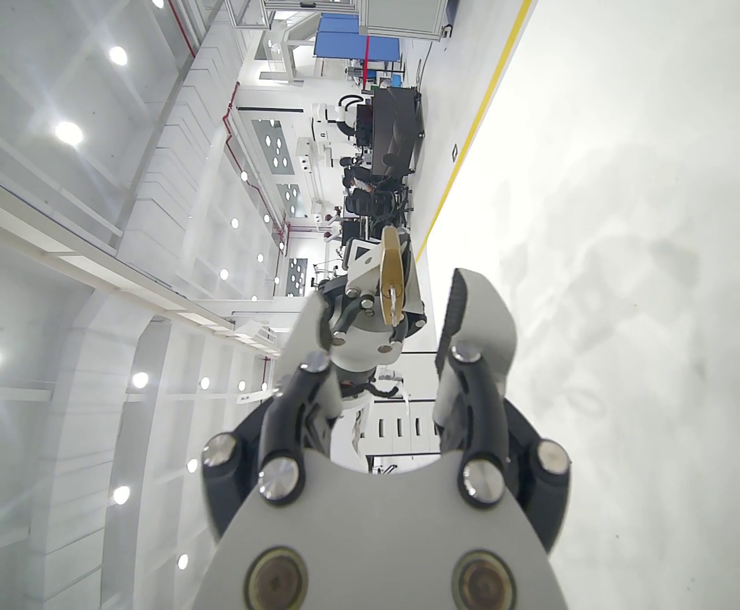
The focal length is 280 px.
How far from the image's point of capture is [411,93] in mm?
3748

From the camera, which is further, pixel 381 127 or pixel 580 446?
pixel 381 127

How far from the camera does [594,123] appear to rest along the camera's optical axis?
0.20m

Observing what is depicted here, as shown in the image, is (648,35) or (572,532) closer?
(648,35)

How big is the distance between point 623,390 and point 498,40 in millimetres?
2272

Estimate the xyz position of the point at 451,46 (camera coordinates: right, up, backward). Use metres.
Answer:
(0.741, 2.277, -2.464)

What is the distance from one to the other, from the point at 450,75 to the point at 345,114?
5.472ft

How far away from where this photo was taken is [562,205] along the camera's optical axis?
0.24 m

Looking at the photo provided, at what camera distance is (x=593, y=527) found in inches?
7.88

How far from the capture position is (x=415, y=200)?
4.08 m

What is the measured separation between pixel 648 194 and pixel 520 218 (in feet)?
0.47

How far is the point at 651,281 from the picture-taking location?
0.16 metres

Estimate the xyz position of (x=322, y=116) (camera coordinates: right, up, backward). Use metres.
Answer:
(-0.677, 2.384, -3.720)

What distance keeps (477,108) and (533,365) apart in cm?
228.6

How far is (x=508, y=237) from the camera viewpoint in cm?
32.9

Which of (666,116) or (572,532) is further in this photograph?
(572,532)

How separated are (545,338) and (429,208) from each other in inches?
127.79

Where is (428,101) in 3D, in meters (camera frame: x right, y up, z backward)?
(0.690, 2.309, -3.303)

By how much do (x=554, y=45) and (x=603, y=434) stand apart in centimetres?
33.5

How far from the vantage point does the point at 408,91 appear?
3751 millimetres

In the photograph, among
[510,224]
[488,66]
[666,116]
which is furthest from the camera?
[488,66]

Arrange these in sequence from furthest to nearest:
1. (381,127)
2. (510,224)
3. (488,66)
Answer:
(381,127), (488,66), (510,224)

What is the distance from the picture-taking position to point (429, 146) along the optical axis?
3.30 metres
